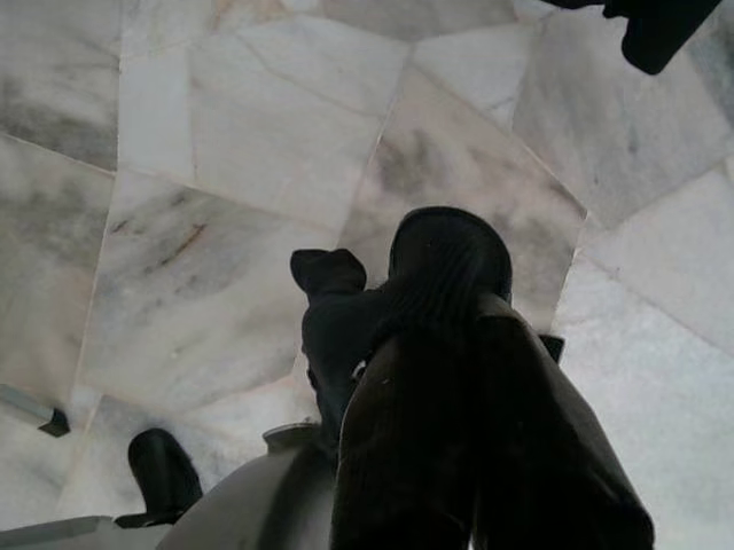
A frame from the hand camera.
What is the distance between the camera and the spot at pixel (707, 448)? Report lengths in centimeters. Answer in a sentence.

Looking through the camera, the spot at pixel (707, 448) is about 61.2 cm away.

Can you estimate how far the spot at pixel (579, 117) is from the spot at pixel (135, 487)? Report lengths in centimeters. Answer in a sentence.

From the spot at pixel (135, 487) to the spot at pixel (579, 117) it is 79.9 cm.

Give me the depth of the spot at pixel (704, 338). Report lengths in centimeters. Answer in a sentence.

The depth of the spot at pixel (704, 338) is 62.9 cm.

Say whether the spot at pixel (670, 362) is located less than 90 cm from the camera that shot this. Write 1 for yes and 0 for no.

1

